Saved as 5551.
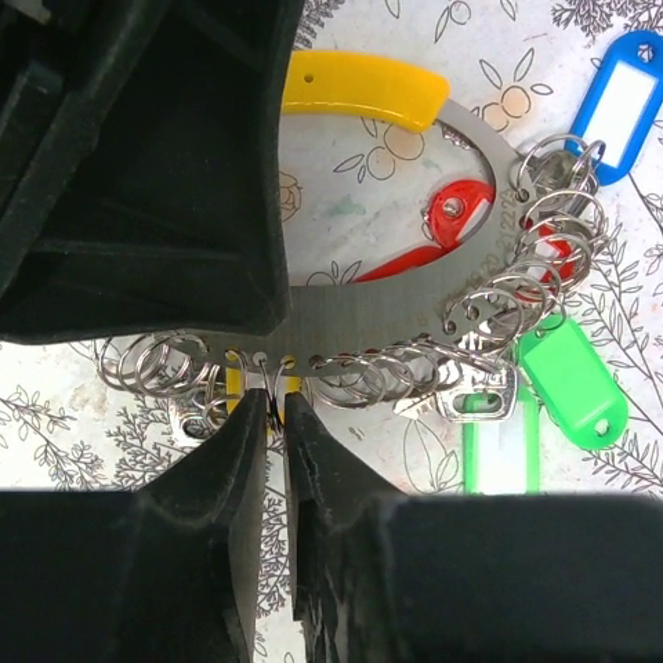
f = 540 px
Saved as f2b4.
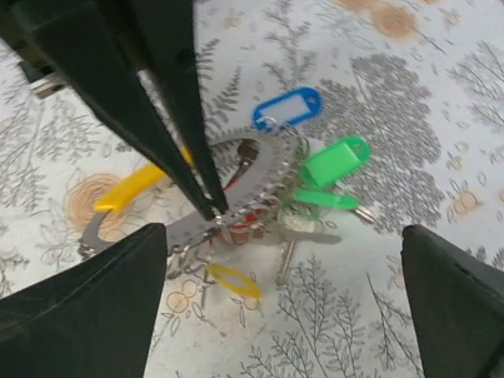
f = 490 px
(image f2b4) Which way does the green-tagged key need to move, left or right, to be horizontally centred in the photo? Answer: Left.
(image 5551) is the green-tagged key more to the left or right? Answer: Right.
